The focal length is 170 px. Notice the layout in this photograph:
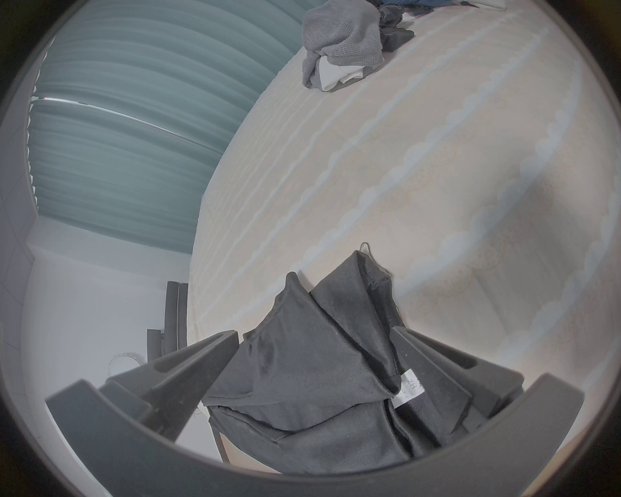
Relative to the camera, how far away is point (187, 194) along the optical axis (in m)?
1.467

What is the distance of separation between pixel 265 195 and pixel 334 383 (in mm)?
316

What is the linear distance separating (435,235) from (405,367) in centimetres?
9.9

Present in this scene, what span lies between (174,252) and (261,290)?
8.731 feet

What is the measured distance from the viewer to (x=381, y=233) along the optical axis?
135 millimetres

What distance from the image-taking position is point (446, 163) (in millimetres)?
102

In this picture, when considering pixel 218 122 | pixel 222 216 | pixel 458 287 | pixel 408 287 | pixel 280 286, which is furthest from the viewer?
pixel 218 122

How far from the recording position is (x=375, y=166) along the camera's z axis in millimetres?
150

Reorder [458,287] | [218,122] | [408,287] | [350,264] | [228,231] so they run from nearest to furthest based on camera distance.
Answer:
[458,287] < [408,287] < [350,264] < [228,231] < [218,122]

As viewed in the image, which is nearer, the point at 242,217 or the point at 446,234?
the point at 446,234

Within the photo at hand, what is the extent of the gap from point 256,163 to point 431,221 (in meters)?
0.430

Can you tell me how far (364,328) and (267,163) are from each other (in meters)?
0.366

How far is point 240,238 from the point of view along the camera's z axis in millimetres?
360

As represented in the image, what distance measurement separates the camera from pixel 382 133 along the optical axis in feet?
0.490

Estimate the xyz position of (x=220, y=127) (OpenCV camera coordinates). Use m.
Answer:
(-0.720, -0.974, 1.063)

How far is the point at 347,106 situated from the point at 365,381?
1.083 ft

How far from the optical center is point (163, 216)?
1563mm

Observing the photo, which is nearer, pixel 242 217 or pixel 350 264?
pixel 350 264

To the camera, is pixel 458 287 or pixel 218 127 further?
pixel 218 127

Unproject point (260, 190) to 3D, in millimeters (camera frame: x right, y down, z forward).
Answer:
(-105, -124, 337)

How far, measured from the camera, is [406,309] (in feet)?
0.358

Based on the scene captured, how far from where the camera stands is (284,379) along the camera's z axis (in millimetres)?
173

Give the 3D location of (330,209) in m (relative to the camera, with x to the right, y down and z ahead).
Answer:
(0.023, -0.044, 0.183)
